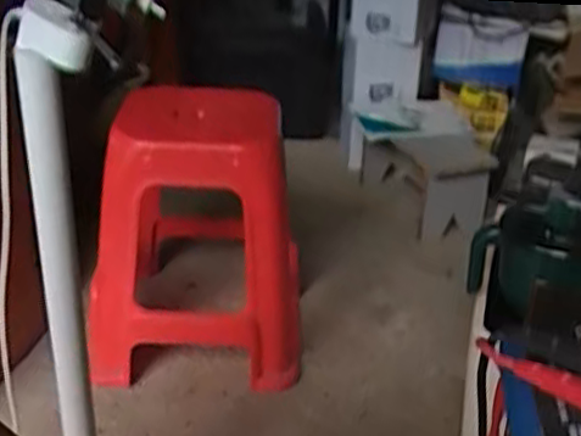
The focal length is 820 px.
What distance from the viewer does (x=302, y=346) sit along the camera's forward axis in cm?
150.0

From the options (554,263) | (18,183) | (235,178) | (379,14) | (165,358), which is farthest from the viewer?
(379,14)

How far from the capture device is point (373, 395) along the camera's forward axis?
1427 mm

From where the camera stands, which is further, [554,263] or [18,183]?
[554,263]

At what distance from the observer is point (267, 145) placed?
1425mm

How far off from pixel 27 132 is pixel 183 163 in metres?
0.503

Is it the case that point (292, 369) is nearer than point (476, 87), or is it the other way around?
point (292, 369)

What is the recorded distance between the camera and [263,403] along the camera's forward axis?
4.654 feet

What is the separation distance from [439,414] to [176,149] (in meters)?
0.630

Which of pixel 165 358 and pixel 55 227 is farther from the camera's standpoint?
pixel 165 358

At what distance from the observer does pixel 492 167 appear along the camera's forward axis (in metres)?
1.787

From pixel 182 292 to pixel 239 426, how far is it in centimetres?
46.5

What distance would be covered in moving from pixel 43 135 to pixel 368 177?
1.473 metres

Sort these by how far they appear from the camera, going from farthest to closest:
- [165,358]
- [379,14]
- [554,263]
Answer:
[379,14]
[165,358]
[554,263]

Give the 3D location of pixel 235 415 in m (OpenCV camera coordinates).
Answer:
(-0.093, 0.337, 1.400)

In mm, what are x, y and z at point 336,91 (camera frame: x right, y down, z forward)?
(138, -374, 2437)

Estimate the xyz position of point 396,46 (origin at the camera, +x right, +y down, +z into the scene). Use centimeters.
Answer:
(27.9, -45.1, 215.8)

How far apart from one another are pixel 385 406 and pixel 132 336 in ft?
1.473

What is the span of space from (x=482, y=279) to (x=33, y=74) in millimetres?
710

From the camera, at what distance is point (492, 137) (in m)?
2.171

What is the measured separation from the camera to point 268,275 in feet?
4.664

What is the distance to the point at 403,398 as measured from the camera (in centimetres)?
143.0

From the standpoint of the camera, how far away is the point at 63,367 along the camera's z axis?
2.986 ft
